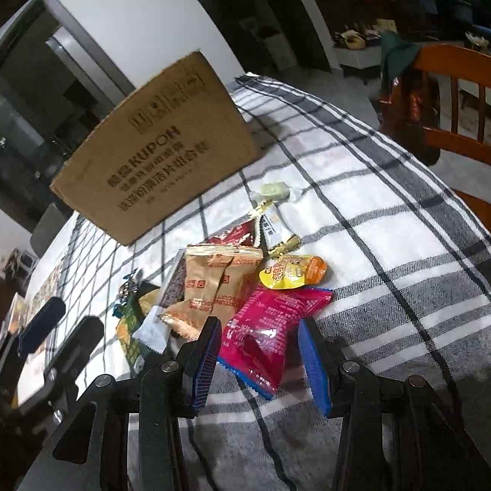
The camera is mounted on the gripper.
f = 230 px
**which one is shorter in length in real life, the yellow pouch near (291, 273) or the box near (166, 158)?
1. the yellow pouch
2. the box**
1

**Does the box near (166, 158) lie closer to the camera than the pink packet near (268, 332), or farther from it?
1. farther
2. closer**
1

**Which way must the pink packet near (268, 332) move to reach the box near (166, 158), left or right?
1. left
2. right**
1

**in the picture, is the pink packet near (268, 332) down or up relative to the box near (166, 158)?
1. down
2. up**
1

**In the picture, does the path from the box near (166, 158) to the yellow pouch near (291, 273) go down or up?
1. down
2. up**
1

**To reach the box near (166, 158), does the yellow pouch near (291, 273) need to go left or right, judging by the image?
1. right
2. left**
2

